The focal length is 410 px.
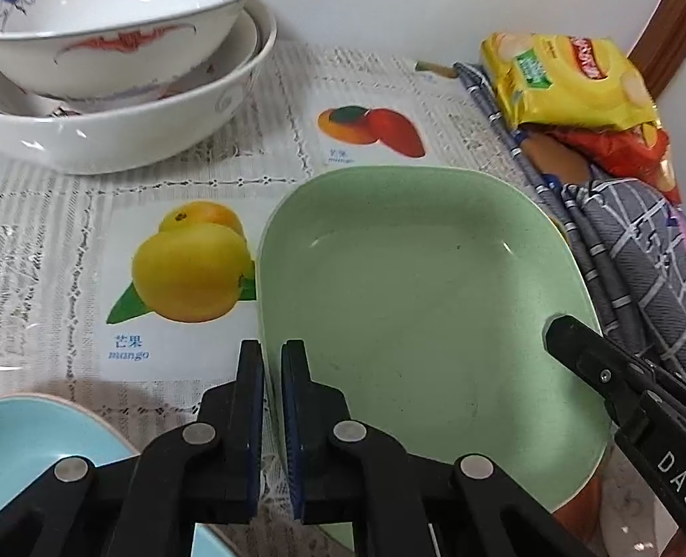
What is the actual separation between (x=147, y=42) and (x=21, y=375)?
0.15 m

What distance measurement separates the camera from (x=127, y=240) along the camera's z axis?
177 mm

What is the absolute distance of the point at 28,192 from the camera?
171mm

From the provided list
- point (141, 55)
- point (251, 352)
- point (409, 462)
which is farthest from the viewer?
point (141, 55)

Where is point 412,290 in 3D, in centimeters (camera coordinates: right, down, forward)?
(2.8, 0.5, 16.5)

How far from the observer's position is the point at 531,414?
155mm

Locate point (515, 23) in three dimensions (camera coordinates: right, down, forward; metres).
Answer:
(0.210, -0.277, 0.370)

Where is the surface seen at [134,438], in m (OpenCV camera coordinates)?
(-0.081, 0.067, 0.141)

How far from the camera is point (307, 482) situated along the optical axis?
0.07m

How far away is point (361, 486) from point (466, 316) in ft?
0.37

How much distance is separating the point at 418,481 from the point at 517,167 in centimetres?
31.7

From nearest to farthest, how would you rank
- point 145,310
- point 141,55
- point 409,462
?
1. point 409,462
2. point 141,55
3. point 145,310

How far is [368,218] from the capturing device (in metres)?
0.17

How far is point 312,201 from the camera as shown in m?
0.15

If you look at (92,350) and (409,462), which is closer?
(409,462)

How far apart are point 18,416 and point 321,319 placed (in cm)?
12.0

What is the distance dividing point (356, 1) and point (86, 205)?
0.956 ft

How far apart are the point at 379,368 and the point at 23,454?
0.14m

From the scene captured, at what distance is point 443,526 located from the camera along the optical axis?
0.07 m

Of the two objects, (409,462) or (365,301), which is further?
(365,301)

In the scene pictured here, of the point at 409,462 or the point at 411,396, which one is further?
the point at 411,396

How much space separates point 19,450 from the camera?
11.0 cm

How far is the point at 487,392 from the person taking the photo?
158 mm
